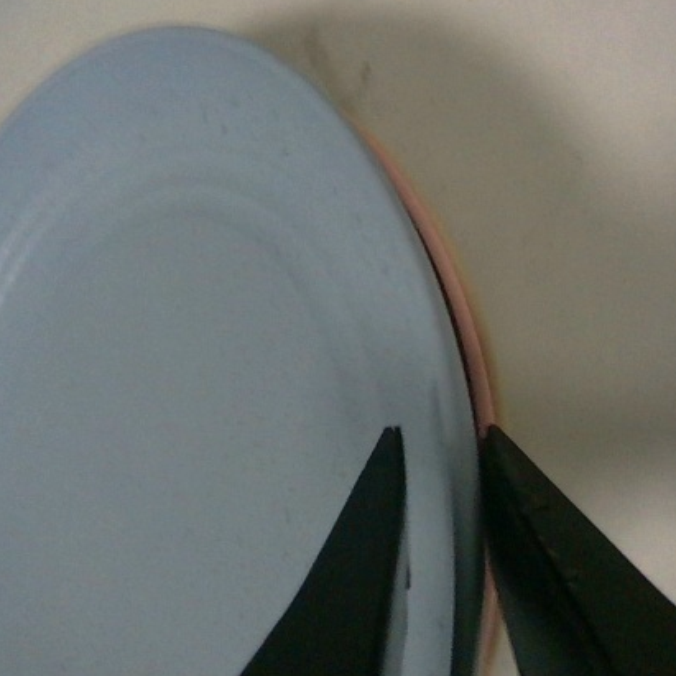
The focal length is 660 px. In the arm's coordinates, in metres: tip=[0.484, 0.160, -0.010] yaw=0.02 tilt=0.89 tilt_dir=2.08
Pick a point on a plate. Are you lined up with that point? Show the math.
Plate: pixel (170, 316)
Going straight down, the gripper lands at: (421, 440)
Offset right in the image ≈ -0.079 m
Offset up in the image ≈ 0.030 m
Image right, in the arm's axes = (cos(yaw), sin(yaw)) = (cos(0.02), sin(0.02)) = (1.000, 0.020)
Image up, in the arm's axes = (-sin(yaw), cos(yaw)) = (-0.020, 1.000)
Move = offset right × image right + offset up × image up = -0.079 × (1.000, 0.020) + 0.030 × (-0.020, 1.000) = (-0.080, 0.028) m
Goal = tip + move = (0.484, 0.160) + (-0.080, 0.028) = (0.404, 0.188) m
Distance to move = √((-0.080)² + 0.028²) = 0.085 m
Lined up (within 0.02 m)? 0.085 ≥ 0.02, so no
